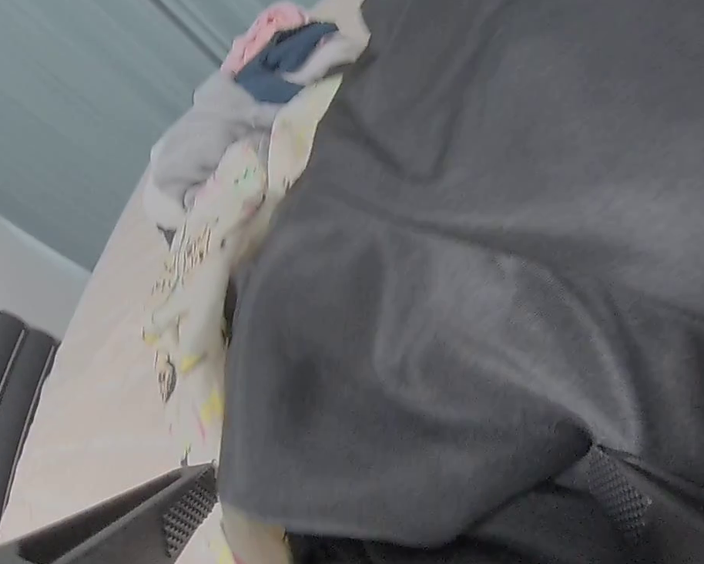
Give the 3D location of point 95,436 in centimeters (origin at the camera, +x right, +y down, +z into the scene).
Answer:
(-30.0, 17.9, 40.8)

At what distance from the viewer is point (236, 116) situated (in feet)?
1.308

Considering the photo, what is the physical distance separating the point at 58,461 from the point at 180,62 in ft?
4.620

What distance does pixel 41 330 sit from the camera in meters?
1.863

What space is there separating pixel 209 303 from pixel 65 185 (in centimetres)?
211.3

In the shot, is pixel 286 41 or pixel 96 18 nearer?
pixel 286 41

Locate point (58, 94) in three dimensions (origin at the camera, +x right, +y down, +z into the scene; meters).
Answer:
(-1.257, -0.771, 1.385)

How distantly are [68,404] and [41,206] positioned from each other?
1.851 meters

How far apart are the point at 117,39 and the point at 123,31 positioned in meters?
0.047

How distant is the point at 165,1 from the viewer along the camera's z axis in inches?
44.43

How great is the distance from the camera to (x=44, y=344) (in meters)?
1.860

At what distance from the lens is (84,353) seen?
60.3cm

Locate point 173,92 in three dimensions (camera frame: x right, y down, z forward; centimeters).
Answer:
(-72.5, -74.7, 144.0)

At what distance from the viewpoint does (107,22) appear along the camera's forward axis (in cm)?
118.4

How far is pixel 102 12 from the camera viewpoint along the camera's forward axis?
45.36 inches

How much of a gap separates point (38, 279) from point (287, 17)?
2244mm

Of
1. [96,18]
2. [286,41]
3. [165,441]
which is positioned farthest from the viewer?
[96,18]

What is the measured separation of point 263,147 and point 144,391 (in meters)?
0.268

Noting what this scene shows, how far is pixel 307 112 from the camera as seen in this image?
0.816 ft

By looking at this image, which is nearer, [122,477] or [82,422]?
[122,477]

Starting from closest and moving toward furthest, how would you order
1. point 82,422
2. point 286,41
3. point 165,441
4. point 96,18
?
point 165,441
point 286,41
point 82,422
point 96,18

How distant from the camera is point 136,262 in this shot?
64.5cm
